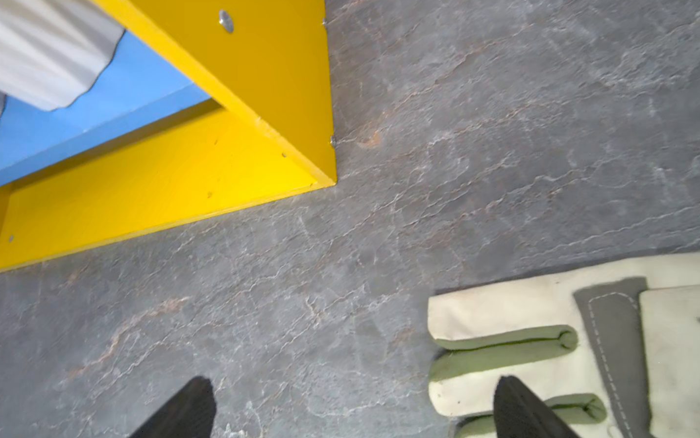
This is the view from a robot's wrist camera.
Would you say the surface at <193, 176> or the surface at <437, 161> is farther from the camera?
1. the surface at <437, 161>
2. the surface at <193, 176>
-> 2
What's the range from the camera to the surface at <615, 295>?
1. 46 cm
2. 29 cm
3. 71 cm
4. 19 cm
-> 4
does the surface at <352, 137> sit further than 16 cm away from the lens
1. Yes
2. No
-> 1
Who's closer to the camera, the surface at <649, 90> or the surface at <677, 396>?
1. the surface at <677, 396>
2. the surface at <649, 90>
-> 1
